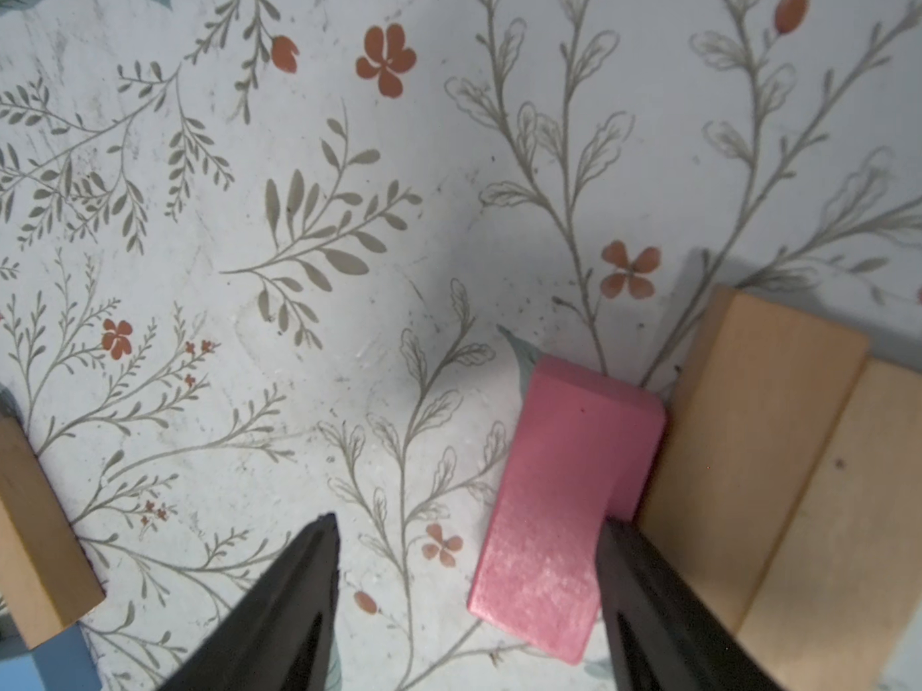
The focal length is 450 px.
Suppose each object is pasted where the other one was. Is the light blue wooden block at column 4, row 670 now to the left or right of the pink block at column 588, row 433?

Right.

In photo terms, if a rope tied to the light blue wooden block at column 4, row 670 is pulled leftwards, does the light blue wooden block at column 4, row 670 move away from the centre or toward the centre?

Away from the centre.

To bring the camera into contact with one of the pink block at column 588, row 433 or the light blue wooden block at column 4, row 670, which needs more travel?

The light blue wooden block.

